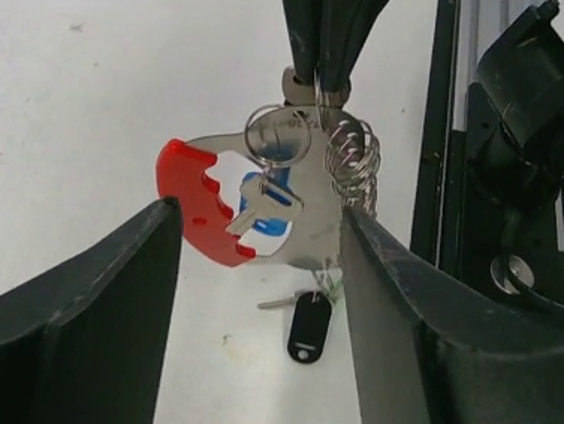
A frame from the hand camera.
Reading the picture as a north-up map, is the black tag at column 314, row 309 further south than the silver coil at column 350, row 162? Answer: yes
A robot reported the silver coil as the more distant object compared with the black tag at column 314, row 309. Was that report accurate? Answer: no
Tearing strips off a print of this image starting at its top, which of the black tag at column 314, row 309 or the silver coil is torn away first? Answer: the silver coil
Pulled directly away from the camera, would the silver coil lead the way ahead of the black tag at column 314, row 309? Answer: no
